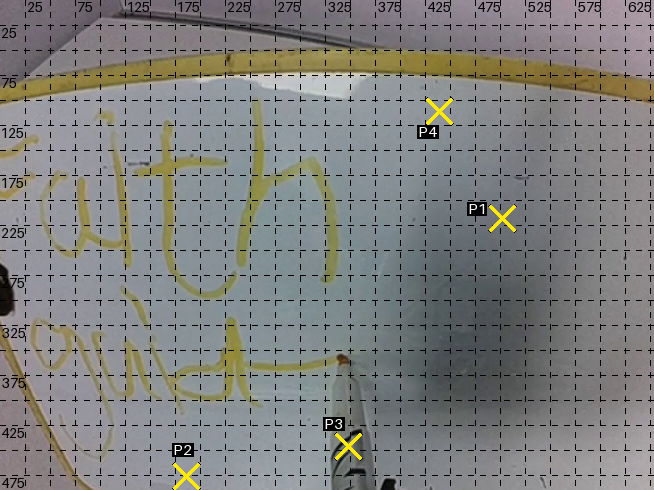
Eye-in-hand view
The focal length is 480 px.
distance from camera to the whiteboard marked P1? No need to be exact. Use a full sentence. Seen from the camera, the whiteboard marked P1 lies at a depth of 12 cm.
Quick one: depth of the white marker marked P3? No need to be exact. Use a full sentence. The camera is separated from the white marker marked P3 by 10 cm.
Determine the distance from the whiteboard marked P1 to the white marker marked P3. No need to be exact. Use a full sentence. The 3D distance between the whiteboard marked P1 and the white marker marked P3 comes to 7 cm.
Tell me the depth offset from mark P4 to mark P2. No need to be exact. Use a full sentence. The depth of mark P2 minus the depth of mark P4 comes out to 8 cm.
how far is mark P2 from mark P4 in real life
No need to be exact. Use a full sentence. Between mark P4 and mark P2, the distance is 19 cm.
